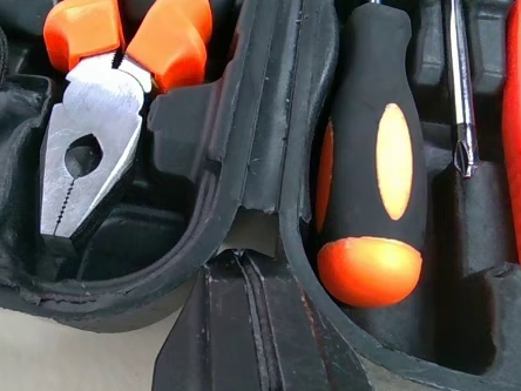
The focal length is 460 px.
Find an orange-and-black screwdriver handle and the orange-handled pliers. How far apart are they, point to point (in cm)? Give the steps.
Orange-and-black screwdriver handle: at (371, 182), depth ~ 10.5 cm
Orange-handled pliers: at (100, 99), depth ~ 10.9 cm
Gap in the image plane ~ 6.6 cm
Depth gap = 10.9 - 10.5 = 0.4 cm
Total distance = sqrt(gap in the image plane**2 + depth gap**2) = sqrt(6.6**2 + 0.4**2) = 6.6 cm
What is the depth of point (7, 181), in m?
0.100
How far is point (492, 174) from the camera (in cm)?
11.9
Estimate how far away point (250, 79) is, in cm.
10.9
